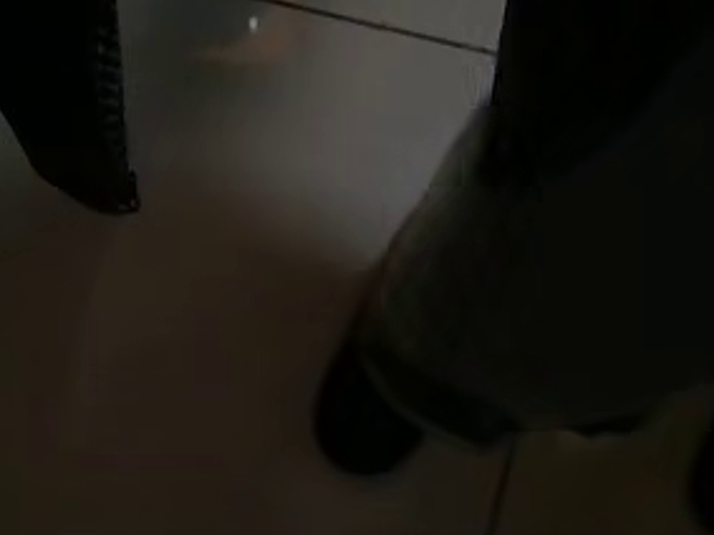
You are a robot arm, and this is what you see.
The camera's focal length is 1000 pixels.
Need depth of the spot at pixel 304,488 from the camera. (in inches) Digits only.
22.6
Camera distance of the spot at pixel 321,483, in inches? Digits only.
22.6
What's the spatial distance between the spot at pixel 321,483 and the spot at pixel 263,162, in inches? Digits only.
7.6
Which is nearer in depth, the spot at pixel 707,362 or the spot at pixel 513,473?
spot at pixel 707,362
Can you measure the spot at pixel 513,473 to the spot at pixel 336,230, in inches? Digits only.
6.9
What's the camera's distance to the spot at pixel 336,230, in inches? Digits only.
23.7
